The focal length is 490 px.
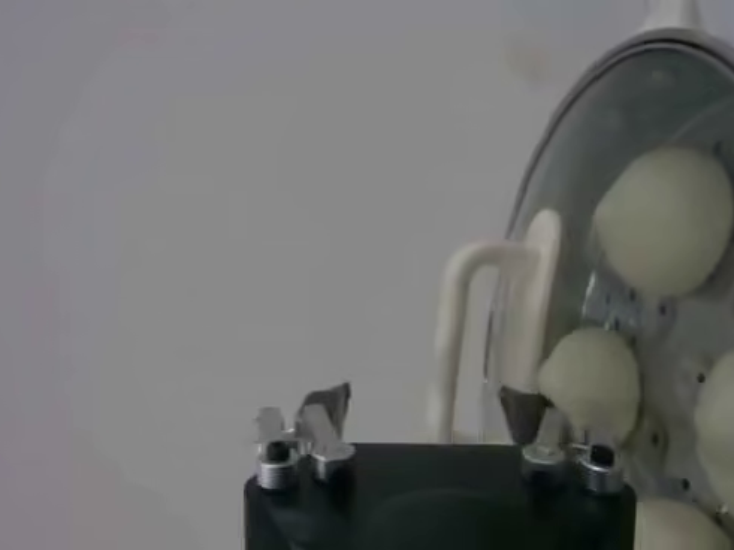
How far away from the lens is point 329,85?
0.573 meters

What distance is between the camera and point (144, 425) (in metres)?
0.575

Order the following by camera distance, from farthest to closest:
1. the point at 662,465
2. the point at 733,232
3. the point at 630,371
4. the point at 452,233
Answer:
the point at 452,233 → the point at 630,371 → the point at 662,465 → the point at 733,232

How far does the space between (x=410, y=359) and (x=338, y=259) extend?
0.470ft

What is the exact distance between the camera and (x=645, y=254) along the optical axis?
0.750ft

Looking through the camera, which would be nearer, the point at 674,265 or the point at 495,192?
the point at 674,265

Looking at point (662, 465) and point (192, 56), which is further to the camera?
point (192, 56)

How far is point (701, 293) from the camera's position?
237 millimetres

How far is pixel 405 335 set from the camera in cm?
57.6

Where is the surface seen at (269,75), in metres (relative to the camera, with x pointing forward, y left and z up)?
(0.581, 0.111, 0.229)

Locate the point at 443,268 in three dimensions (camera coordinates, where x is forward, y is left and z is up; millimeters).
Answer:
(572, -90, 8)

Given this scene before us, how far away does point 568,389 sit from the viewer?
28.5 cm

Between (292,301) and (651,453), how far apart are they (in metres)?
0.399

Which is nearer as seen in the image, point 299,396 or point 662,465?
point 662,465

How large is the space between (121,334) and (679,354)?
551 millimetres

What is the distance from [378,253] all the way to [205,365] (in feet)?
0.775

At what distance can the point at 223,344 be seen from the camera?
22.71 inches

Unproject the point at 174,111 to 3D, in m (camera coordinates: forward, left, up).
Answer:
(0.583, 0.219, 0.186)

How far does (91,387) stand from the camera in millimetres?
575

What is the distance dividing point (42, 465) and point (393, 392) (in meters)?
0.399

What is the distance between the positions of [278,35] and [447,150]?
0.775 ft

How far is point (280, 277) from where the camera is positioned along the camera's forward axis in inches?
22.52

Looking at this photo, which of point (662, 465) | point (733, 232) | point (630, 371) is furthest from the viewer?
point (630, 371)
